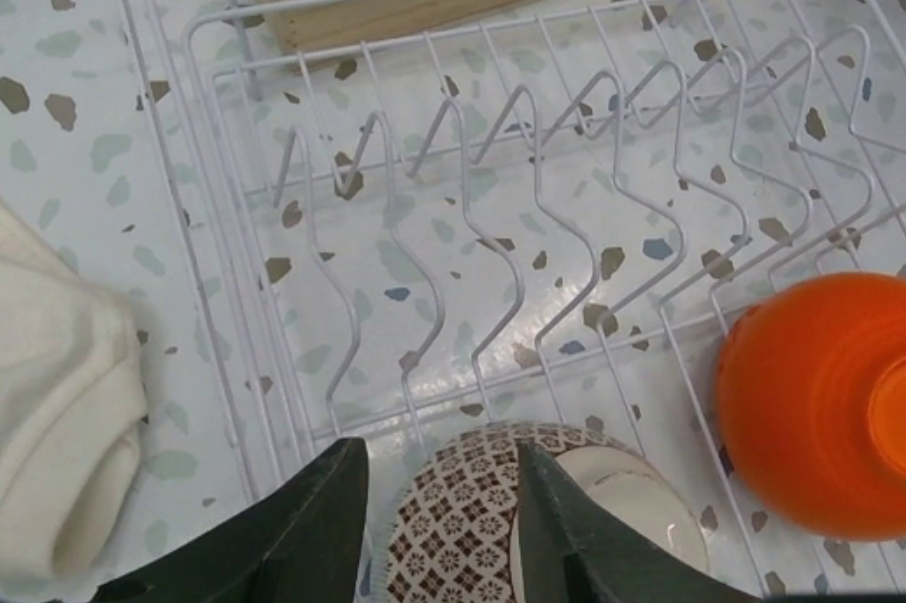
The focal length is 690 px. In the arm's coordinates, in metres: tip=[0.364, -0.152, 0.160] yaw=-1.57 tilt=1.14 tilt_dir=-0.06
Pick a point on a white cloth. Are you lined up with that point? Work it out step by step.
White cloth: pixel (25, 393)
Going straight down, the gripper lands at: (422, 491)
Offset right in the picture ≈ -0.144 m
Offset up in the picture ≈ 0.036 m
Picture right, in the arm's axes = (cos(yaw), sin(yaw)) = (cos(-1.57), sin(-1.57)) = (0.001, -1.000)
Picture up, in the arm's axes = (-sin(yaw), cos(yaw)) = (1.000, 0.001)
Move = offset right × picture right + offset up × picture up = -0.144 × (0.001, -1.000) + 0.036 × (1.000, 0.001) = (0.036, 0.144) m
New position = tip + move = (0.364, -0.152) + (0.036, 0.144) = (0.400, -0.008) m
Length of the move = √(0.036² + 0.144²) = 0.148 m
Lined up (within 0.02 m)? 0.148 ≥ 0.02, so no
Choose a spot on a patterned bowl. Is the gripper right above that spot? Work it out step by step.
Patterned bowl: pixel (445, 572)
Going straight down, the gripper lands at: (422, 491)
Offset right in the picture ≈ 0.007 m
Offset up in the picture ≈ -0.025 m
Picture right, in the arm's axes = (cos(yaw), sin(yaw)) = (cos(-1.57), sin(-1.57)) = (0.001, -1.000)
Picture up, in the arm's axes = (-sin(yaw), cos(yaw)) = (1.000, 0.001)
Move = offset right × picture right + offset up × picture up = 0.007 × (0.001, -1.000) + (-0.025) × (1.000, 0.001) = (-0.025, -0.007) m
New position = tip + move = (0.364, -0.152) + (-0.025, -0.007) = (0.339, -0.159) m
Length of the move = √((-0.025)² + (-0.007)²) = 0.026 m
Lined up (within 0.02 m)? 0.026 ≥ 0.02, so no
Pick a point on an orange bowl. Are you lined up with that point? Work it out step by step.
Orange bowl: pixel (866, 400)
Going straight down, the gripper lands at: (422, 491)
Offset right in the picture ≈ 0.154 m
Offset up in the picture ≈ 0.030 m
Picture right, in the arm's axes = (cos(yaw), sin(yaw)) = (cos(-1.57), sin(-1.57)) = (0.001, -1.000)
Picture up, in the arm's axes = (-sin(yaw), cos(yaw)) = (1.000, 0.001)
Move = offset right × picture right + offset up × picture up = 0.154 × (0.001, -1.000) + 0.030 × (1.000, 0.001) = (0.030, -0.154) m
New position = tip + move = (0.364, -0.152) + (0.030, -0.154) = (0.394, -0.306) m
Length of the move = √(0.030² + (-0.154)²) = 0.157 m
Lined up (within 0.02 m)? 0.157 ≥ 0.02, so no
